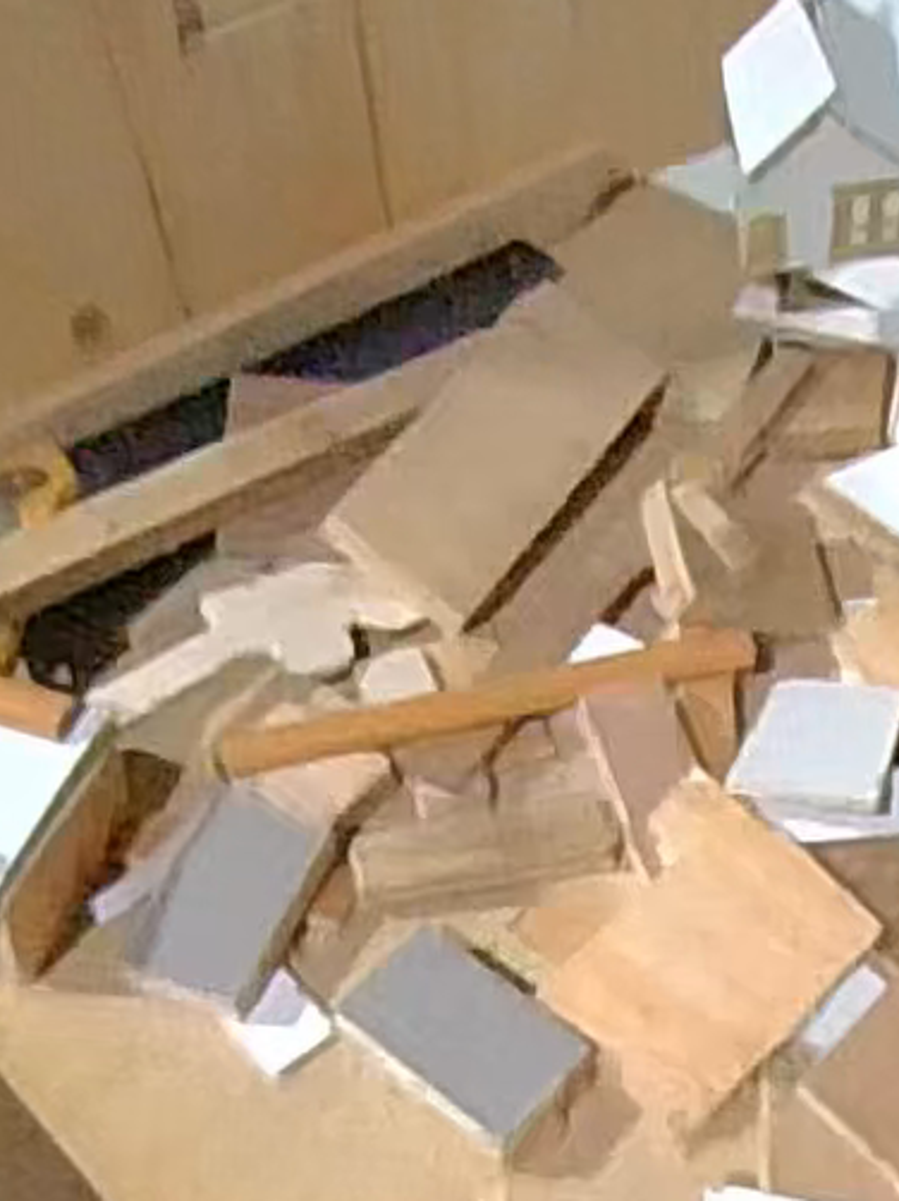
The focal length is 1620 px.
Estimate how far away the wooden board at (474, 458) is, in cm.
68.9
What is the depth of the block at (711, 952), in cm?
53.0
